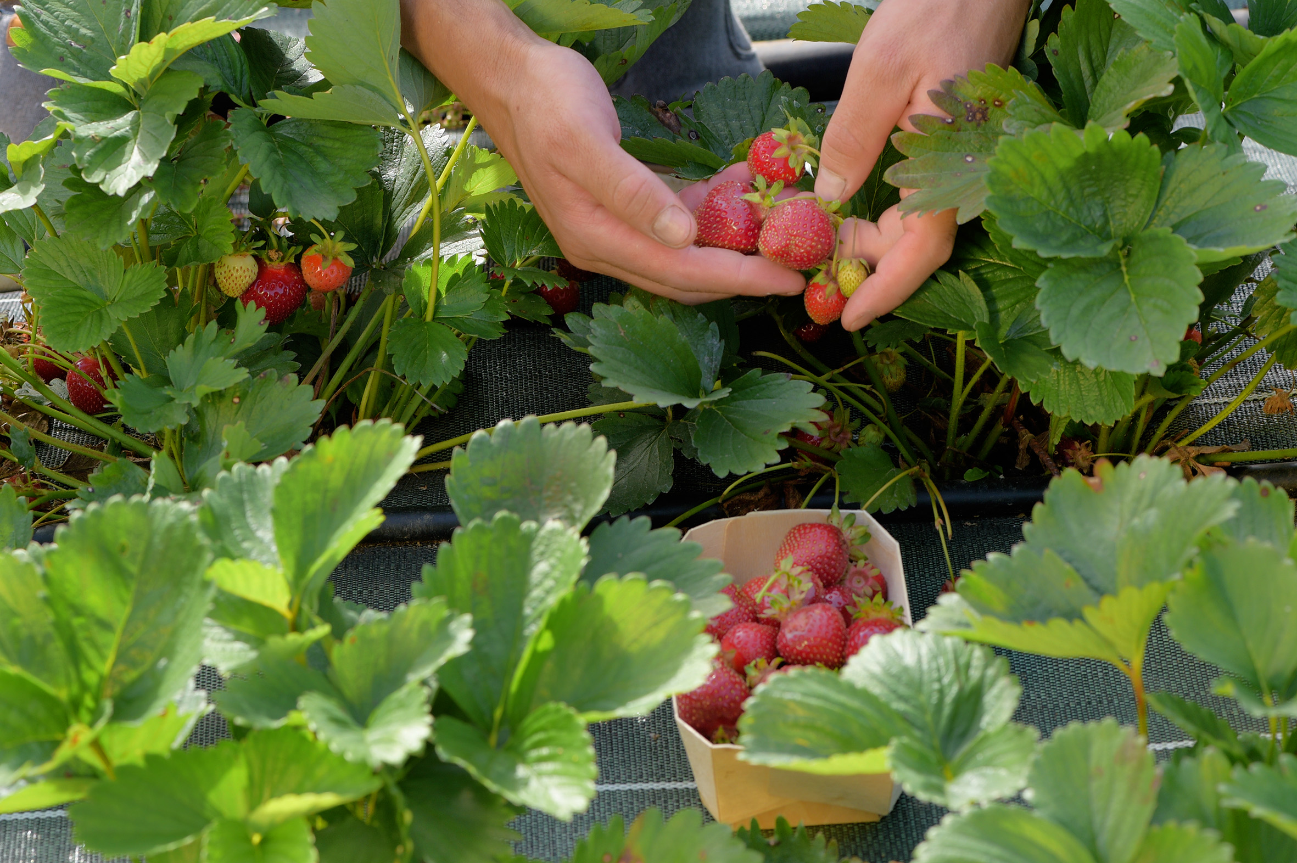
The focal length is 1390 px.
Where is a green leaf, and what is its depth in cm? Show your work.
Location: (130, 600)
Opposite edges: (124, 502), (138, 717)
Size in the image = sqrt((138 - 124)^2 + (717 - 502)^2) = 215 px
Real size: about 8.0 cm
Depth = focal length * real size / size in the image = 1390 * 8.0 / 215 = 51.7 cm
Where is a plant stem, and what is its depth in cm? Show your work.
Location: (542, 420)
Opposite edges: (415, 457), (651, 402)
Size in the image = sqrt((651 - 415)^2 + (457 - 402)^2) = 242 px
Real size: about 14.9 cm
Depth = focal length * real size / size in the image = 1390 * 14.9 / 242 = 85.6 cm
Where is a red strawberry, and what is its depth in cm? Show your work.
Location: (715, 702)
Opposite edges: (694, 728), (738, 674)
Size in the image = sqrt((738 - 694)^2 + (728 - 674)^2) = 70 px
Real size: about 3.4 cm
Depth = focal length * real size / size in the image = 1390 * 3.4 / 70 = 67.5 cm
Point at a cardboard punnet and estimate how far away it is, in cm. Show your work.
Location: (776, 784)
Opposite edges: (783, 509), (786, 818)
Size in the image = sqrt((786 - 783)^2 + (818 - 509)^2) = 309 px
Real size: about 15.5 cm
Depth = focal length * real size / size in the image = 1390 * 15.5 / 309 = 69.7 cm
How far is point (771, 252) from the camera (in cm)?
83.0
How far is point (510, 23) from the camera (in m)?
0.873
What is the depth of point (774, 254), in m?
0.829
